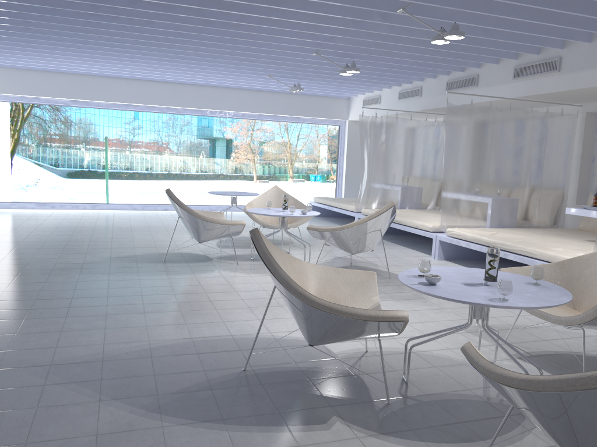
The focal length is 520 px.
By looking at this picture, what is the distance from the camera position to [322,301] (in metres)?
2.27

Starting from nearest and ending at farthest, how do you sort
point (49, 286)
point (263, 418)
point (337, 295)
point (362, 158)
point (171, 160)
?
point (263, 418) → point (337, 295) → point (49, 286) → point (362, 158) → point (171, 160)

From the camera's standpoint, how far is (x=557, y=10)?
14.2 ft

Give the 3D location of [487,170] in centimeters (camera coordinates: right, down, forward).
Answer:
(231, -65, 632)

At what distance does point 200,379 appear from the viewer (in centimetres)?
258

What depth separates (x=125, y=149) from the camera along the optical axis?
11.3 metres

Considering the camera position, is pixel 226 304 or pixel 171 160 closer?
pixel 226 304

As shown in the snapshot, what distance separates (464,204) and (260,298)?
324 cm

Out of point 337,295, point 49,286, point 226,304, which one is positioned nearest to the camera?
point 337,295

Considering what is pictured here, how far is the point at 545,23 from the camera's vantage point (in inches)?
186

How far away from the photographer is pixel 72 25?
5645 mm

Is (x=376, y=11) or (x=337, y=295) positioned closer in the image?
(x=337, y=295)

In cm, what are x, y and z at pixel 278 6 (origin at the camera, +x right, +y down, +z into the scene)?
(-17, -194, 461)

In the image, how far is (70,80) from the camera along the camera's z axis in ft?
30.1

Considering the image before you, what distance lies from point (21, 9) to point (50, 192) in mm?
6447

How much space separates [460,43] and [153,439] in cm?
516

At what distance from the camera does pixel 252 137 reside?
480 inches

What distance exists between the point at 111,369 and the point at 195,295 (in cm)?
149

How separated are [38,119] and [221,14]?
7216mm

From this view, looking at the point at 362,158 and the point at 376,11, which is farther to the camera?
the point at 362,158

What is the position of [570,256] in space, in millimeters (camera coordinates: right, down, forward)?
(2330, 282, 4429)

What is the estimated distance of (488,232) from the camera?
5816 mm

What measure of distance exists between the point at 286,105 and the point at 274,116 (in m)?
0.33
